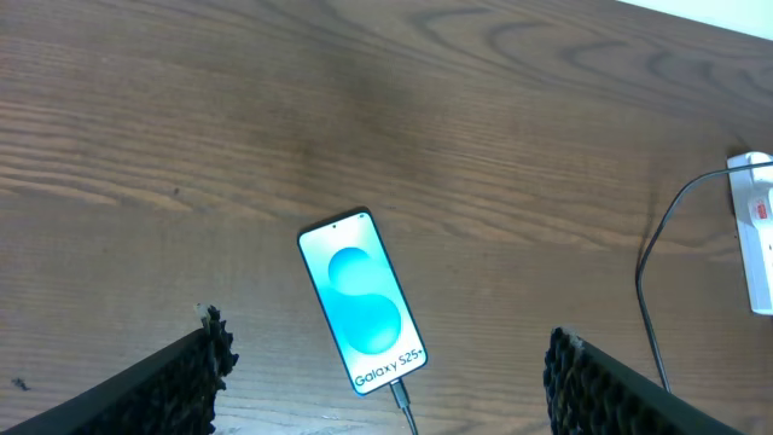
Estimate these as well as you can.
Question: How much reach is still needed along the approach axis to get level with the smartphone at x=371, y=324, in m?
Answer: 0.21 meters

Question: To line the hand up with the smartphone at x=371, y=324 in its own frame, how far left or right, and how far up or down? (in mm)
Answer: left by 16 millimeters and down by 177 millimeters

